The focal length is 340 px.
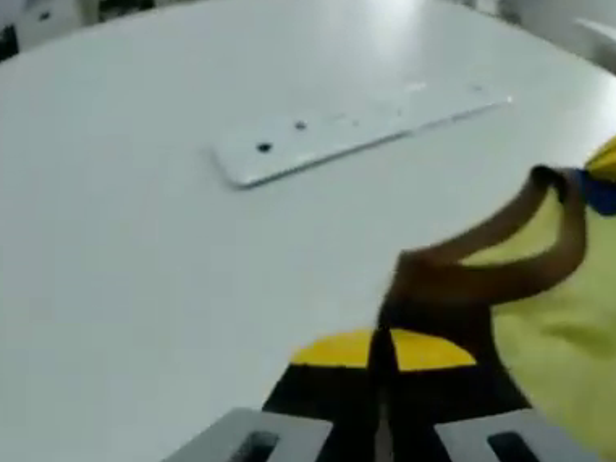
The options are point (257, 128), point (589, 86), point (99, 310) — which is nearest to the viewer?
point (99, 310)

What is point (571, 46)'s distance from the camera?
2.904 metres

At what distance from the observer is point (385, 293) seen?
0.145 meters

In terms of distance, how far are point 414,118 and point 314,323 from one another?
0.184 metres

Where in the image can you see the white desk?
(92, 226)

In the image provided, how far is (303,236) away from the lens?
0.551 ft

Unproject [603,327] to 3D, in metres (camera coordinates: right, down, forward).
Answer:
(0.131, 0.051, 0.111)

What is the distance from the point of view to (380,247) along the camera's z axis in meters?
0.163

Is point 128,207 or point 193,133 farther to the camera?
point 193,133

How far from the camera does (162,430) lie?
0.341 ft

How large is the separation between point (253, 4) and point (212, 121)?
1.475ft

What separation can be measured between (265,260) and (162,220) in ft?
0.208

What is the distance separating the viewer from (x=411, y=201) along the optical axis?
0.607 feet

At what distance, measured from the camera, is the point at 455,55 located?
37.3 cm

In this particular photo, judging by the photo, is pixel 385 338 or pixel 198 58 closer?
pixel 385 338

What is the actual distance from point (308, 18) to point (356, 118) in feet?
1.051

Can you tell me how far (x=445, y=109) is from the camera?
0.863 feet

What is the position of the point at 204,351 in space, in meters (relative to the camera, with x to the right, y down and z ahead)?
(-0.043, 0.048, 0.128)
